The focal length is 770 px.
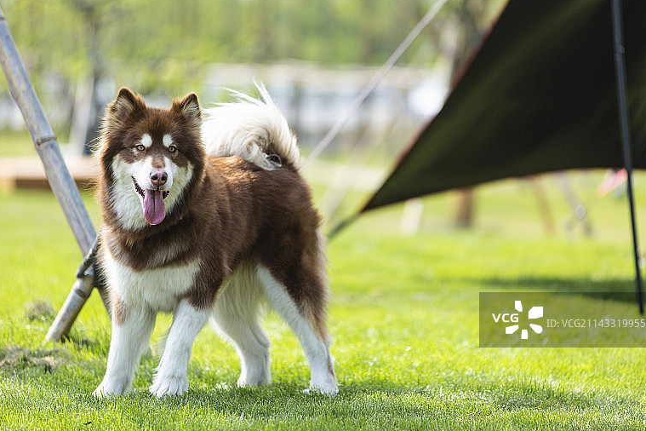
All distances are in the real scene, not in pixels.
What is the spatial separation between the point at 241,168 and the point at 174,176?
0.73 m

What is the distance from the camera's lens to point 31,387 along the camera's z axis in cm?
406

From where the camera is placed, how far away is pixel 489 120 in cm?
709

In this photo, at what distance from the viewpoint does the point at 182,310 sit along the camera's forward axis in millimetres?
3811

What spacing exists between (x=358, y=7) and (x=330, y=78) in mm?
14598

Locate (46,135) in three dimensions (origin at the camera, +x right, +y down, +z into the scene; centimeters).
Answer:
(-172, -50, 480)

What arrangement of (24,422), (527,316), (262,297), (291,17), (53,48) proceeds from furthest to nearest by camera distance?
(291,17)
(53,48)
(527,316)
(262,297)
(24,422)

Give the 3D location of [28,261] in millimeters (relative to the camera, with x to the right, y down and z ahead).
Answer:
(-3134, 485, 8219)

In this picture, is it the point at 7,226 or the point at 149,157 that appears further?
the point at 7,226

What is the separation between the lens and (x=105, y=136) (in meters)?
3.78

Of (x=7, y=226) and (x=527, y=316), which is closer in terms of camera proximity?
(x=527, y=316)

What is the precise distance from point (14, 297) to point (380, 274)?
4.22m

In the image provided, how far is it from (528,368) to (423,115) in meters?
14.9

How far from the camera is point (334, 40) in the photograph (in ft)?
119

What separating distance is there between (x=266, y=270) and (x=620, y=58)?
10.6 feet

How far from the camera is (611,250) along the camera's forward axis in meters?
10.1

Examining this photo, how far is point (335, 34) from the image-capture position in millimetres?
36170

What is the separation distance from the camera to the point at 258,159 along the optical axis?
4.45 metres

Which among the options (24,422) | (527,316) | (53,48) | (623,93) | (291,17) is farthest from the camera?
(291,17)

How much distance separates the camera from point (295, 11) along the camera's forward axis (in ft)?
116

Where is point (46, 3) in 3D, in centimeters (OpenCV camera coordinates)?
(-551, -421, 1538)

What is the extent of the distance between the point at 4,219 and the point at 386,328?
8.91m

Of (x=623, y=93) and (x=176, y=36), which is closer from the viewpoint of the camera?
(x=623, y=93)
